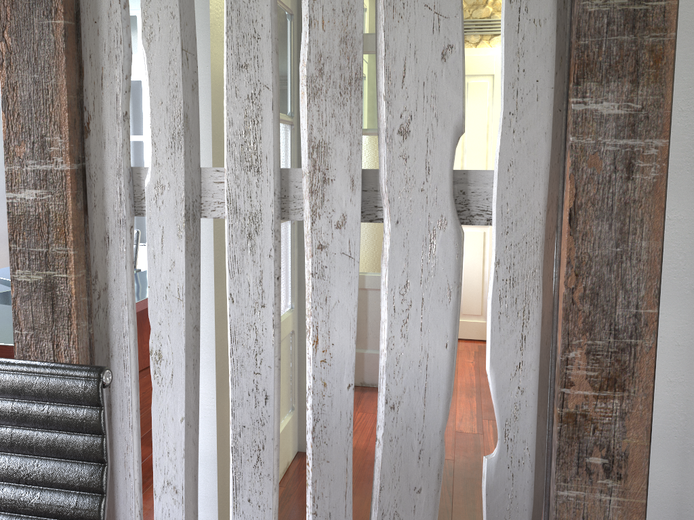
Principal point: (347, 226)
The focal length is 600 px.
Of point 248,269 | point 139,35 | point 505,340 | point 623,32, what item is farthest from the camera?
point 139,35

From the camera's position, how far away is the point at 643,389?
1199 mm

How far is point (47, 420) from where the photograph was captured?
112 centimetres

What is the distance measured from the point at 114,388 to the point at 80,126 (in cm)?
64

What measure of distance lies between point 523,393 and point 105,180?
107cm

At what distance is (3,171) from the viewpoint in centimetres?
487

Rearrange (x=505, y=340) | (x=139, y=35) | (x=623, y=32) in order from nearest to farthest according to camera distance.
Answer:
(x=623, y=32) < (x=505, y=340) < (x=139, y=35)

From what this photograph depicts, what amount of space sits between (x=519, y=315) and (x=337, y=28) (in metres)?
0.72

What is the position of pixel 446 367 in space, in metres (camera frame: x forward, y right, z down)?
(1.32, 0.22, 0.31)

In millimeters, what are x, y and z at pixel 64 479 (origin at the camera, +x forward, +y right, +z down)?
(1108, -521, 468)

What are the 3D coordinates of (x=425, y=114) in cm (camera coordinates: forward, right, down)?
(127, 17, -24)

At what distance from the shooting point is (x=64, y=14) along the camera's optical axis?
4.47 feet

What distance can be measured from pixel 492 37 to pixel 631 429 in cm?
386

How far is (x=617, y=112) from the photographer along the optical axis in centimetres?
116

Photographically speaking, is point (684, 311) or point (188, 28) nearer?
point (684, 311)

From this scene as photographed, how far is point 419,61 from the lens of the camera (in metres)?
1.26

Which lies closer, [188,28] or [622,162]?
[622,162]

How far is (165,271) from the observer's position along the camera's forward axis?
143 cm

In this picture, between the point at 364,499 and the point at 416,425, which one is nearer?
the point at 416,425

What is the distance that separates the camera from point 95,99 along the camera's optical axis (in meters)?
1.41

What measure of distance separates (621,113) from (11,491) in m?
1.36

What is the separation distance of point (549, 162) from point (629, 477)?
2.18 ft

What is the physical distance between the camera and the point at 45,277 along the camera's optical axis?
4.73 ft
